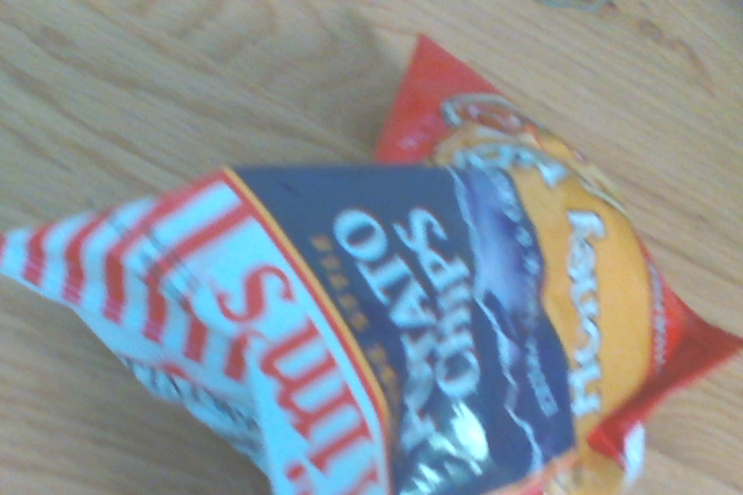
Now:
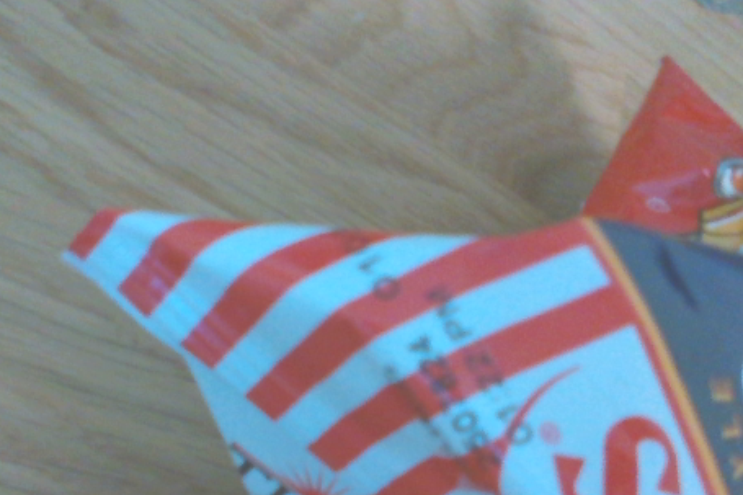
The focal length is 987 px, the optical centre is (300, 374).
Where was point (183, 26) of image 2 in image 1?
[113, 41]
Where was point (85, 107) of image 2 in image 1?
[47, 95]
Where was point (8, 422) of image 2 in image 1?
[2, 289]
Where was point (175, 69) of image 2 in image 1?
[108, 69]
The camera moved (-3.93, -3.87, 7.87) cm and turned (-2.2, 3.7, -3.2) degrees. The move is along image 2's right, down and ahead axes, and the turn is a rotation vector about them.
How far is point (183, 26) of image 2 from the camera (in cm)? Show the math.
Match in image 1: (113, 41)
Lens distortion: small
Corrected for the turn = (113, 41) rotated by (2.2, -3.7, 3.2) degrees = (64, -19)
Shift in x = 64 - 183 = -119 px
Pixels from centre = 64 - 300 = -236 px
Depth = (focal length * move right - pixels from centre * move ahead) / shift = (987 * (-3.93) - (-236) * 7.87) / (-119) = (-3878.91 - (-1857.32)) / (-119) = -2021.59 / (-119) = 17.0 cm
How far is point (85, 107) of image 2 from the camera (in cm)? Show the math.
Match in image 1: (47, 95)
Lens distortion: small
Corrected for the turn = (47, 95) rotated by (2.2, -3.7, 3.2) degrees = (-8, 32)
Shift in x = -8 - 85 = -93 px
Pixels from centre = -8 - 300 = -308 px
Depth = (focal length * move right - pixels from centre * move ahead) / shift = (987 * (-3.93) - (-308) * 7.87) / (-93) = (-3878.91 - (-2423.96)) / (-93) = -1454.95 / (-93) = 15.6 cm
